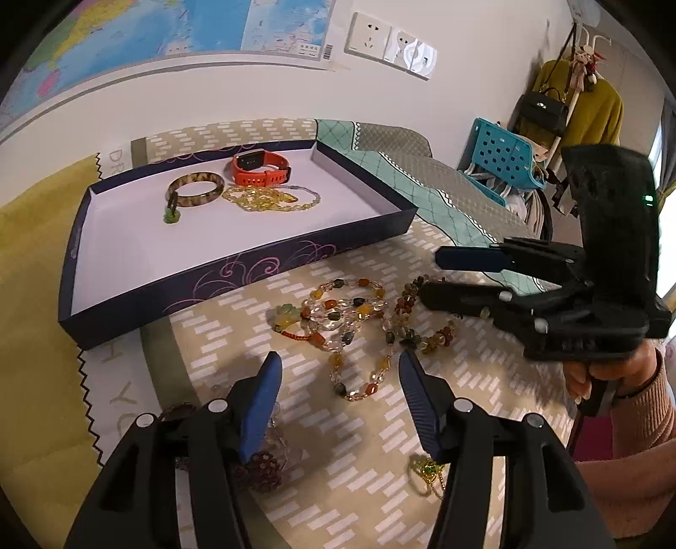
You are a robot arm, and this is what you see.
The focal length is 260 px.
How far does the camera sit from the spot at pixel (240, 88)?
A. 0.266 metres B. 0.138 metres
A
am i right that the spot at pixel (390, 138) is further from camera than the teal cloth near (423, 190)
A. No B. Yes
B
distance camera the dark blue tray near (237, 275)
A. 0.098 metres B. 0.063 metres C. 0.040 metres D. 0.153 metres
D
